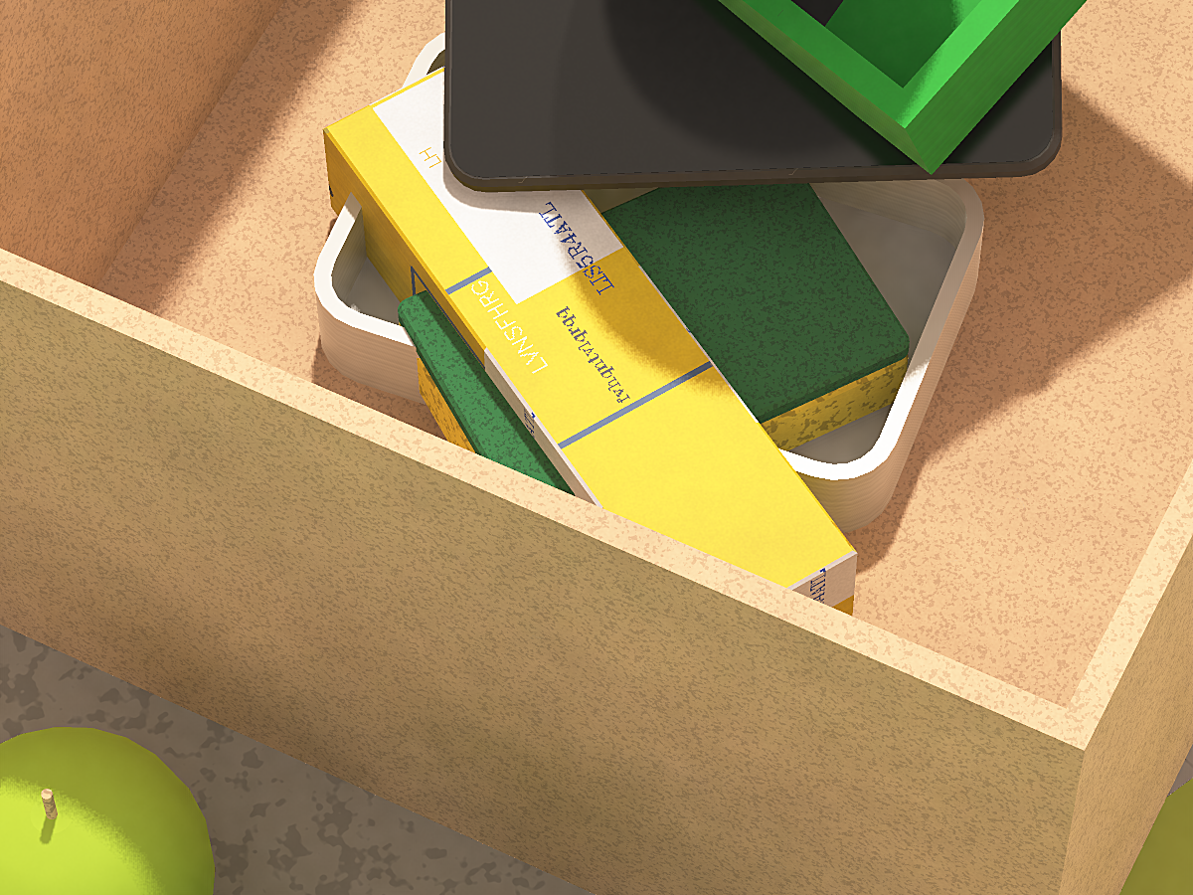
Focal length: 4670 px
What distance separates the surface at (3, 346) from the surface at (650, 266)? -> 8 in
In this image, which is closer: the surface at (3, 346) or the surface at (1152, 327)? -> the surface at (3, 346)
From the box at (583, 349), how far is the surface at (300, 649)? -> 4 in
